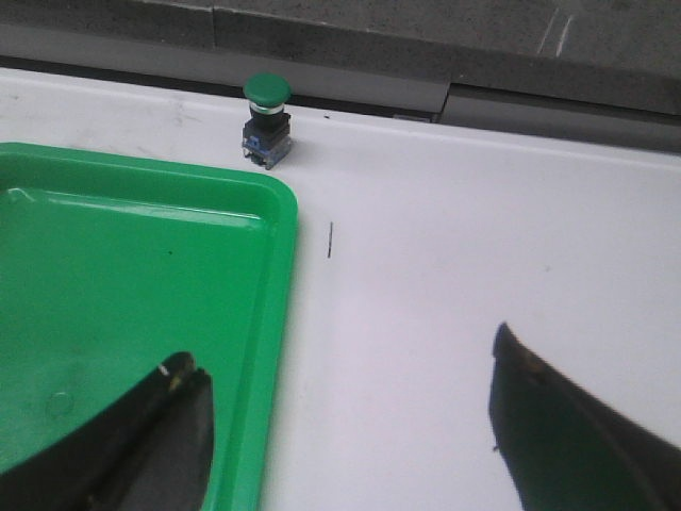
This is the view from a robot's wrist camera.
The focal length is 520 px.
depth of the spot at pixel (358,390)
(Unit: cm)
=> about 36.1 cm
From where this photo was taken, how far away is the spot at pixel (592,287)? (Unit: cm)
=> about 44.4 cm
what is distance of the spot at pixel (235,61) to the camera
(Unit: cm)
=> about 50.2 cm
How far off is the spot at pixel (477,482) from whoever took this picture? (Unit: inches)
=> about 13.2 in
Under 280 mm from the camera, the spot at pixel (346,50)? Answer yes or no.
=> no
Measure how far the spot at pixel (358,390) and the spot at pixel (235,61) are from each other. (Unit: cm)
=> about 32.8 cm
